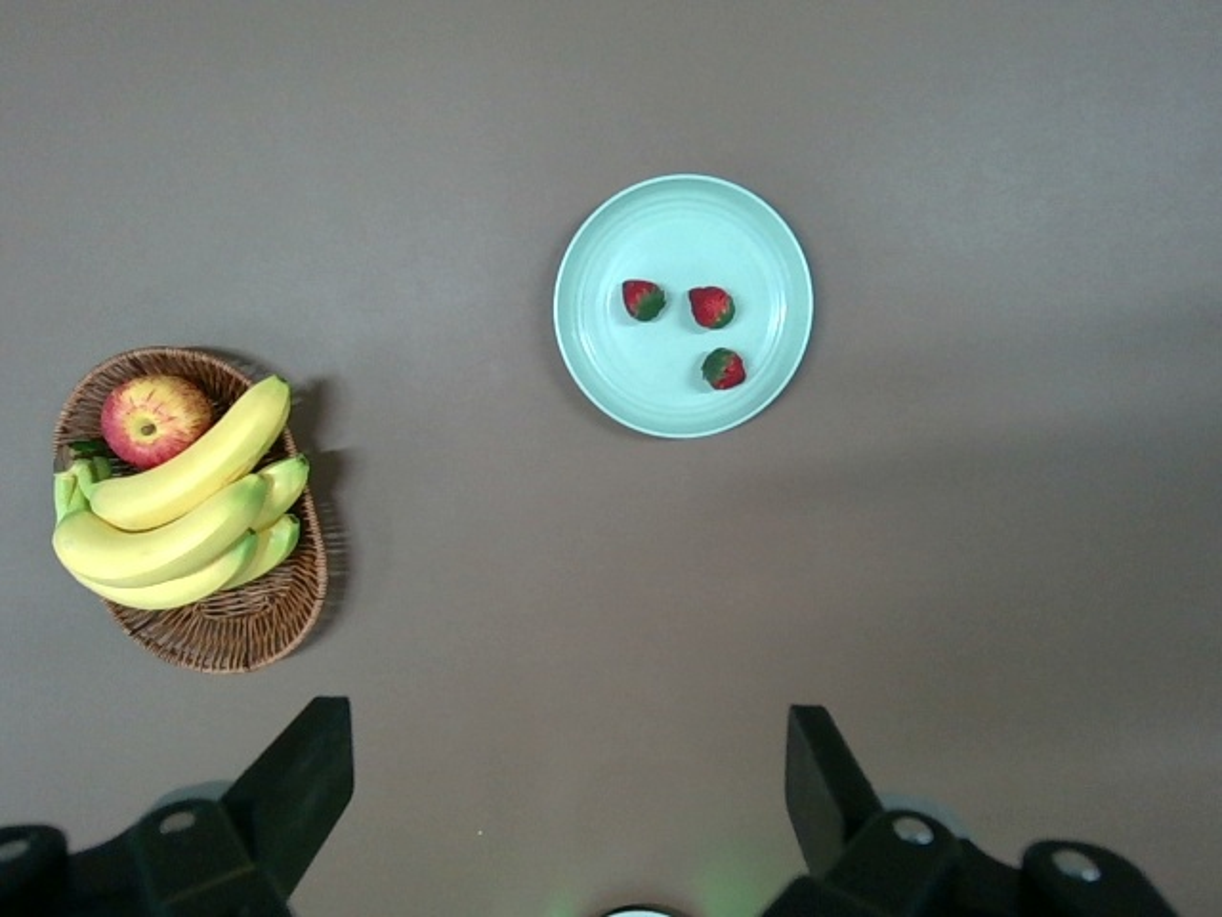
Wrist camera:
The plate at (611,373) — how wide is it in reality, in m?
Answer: 0.198 m
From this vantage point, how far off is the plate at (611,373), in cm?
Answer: 59.7 cm
